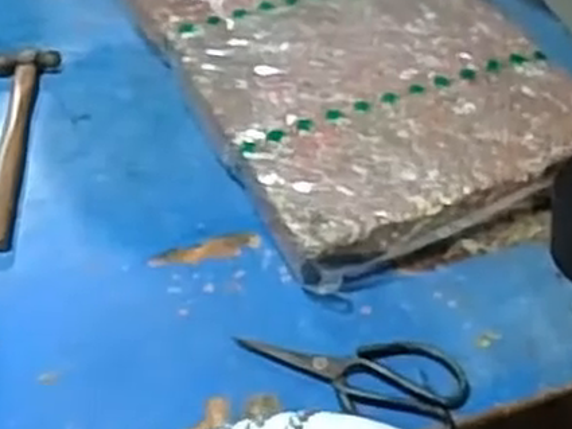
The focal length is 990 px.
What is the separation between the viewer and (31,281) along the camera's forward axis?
2.921 feet

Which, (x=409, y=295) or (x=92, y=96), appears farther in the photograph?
(x=92, y=96)

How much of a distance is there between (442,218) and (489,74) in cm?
19.6

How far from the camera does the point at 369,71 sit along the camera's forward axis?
1.00 m

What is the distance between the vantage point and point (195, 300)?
0.86 m

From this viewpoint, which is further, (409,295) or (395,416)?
(409,295)

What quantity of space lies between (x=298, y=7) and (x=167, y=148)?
22.0 centimetres

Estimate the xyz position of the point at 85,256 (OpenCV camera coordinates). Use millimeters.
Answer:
(-178, 37, 907)

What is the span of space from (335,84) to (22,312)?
0.36m

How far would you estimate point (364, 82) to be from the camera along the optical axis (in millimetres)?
987

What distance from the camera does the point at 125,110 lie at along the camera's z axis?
106.8 centimetres

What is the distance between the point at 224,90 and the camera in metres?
0.99

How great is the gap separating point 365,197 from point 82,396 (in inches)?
11.22

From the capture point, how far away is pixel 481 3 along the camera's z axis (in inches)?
42.66

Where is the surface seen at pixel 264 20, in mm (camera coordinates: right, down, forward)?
(-23, -209, 1068)

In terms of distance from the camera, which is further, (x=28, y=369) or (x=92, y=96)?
(x=92, y=96)

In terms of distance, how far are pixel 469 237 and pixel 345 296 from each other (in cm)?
12.9

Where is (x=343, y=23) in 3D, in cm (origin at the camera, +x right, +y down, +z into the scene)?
(6.3, -20.8, 106.6)

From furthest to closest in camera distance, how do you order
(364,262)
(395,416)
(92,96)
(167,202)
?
(92,96), (167,202), (364,262), (395,416)

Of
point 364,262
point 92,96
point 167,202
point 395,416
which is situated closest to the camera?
point 395,416

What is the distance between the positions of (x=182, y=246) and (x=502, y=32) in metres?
0.41

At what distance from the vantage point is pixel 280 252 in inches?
35.12

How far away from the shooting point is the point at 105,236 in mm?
925
